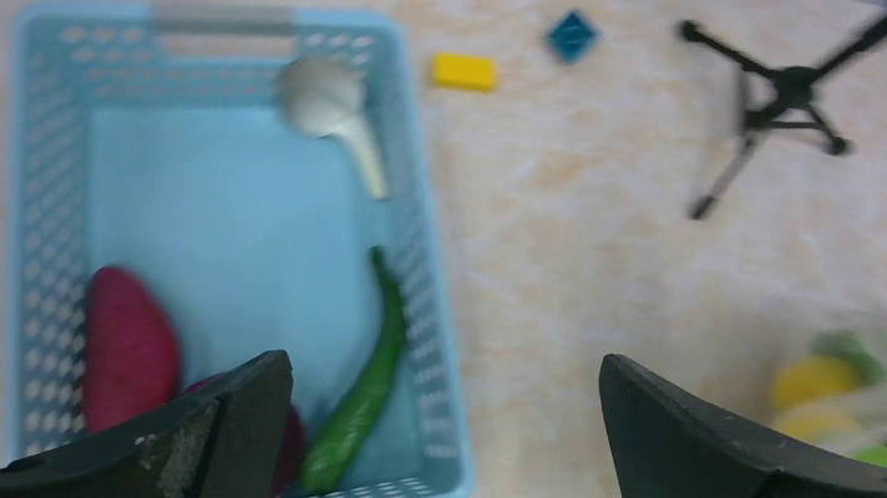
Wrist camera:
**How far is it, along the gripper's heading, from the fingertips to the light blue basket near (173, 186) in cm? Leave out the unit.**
20.7

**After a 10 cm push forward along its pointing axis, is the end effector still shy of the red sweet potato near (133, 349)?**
Nope.

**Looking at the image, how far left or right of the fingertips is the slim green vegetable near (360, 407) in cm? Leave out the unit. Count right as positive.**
-4.9

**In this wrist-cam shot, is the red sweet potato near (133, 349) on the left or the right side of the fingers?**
left

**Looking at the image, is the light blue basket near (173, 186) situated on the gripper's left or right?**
left

